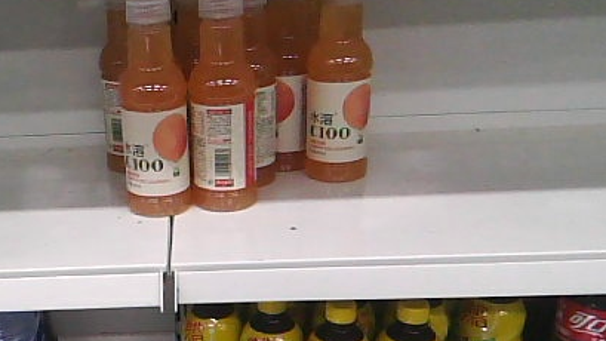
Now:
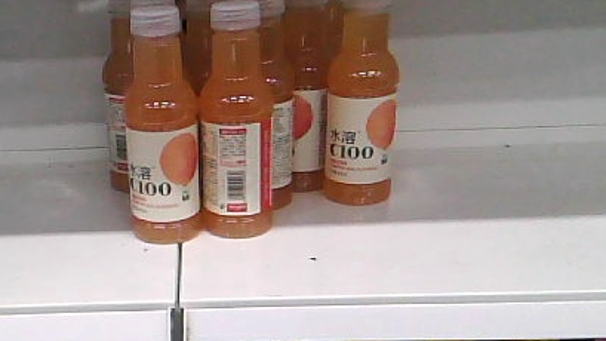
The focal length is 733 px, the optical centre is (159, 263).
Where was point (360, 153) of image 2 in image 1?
[338, 133]
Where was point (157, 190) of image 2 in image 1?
[150, 166]
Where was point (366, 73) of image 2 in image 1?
[342, 59]
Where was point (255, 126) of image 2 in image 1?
[240, 107]
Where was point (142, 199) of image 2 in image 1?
[137, 175]
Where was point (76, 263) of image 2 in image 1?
[75, 234]
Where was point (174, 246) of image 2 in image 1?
[166, 219]
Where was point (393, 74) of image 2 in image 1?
[367, 61]
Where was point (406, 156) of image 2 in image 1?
[381, 139]
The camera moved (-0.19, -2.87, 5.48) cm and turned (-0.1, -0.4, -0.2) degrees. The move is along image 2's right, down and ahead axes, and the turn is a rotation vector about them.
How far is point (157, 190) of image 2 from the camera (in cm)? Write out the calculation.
In image 1: (150, 166)
Lens distortion: small
Corrected for the turn = (150, 166) rotated by (0.1, 0.4, 0.2) degrees = (155, 165)
Disparity in y = 165 - 190 = -25 px
Pixels from centre = 165 - 263 = -98 px
Depth = (focal length × move down - pixels from centre × move ahead) / disparity = (733 × (-2.87) - (-98) × 5.48) / (-25) = (-2103.71 - (-537.04)) / (-25) = -1566.67 / (-25) = 62.7 cm
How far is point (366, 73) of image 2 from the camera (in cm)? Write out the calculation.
In image 1: (342, 59)
Lens distortion: small
Corrected for the turn = (342, 59) rotated by (0.1, 0.4, 0.2) degrees = (348, 58)
Disparity in x = 348 - 366 = -18 px
Pixels from centre = 348 - 159 = 189 px
Depth = (focal length × move right - pixels from centre × move ahead) / disparity = (733 × (-0.19) - 189 × 5.48) / (-18) = (-139.27 - 1035.72) / (-18) = -1174.99 / (-18) = 65.3 cm
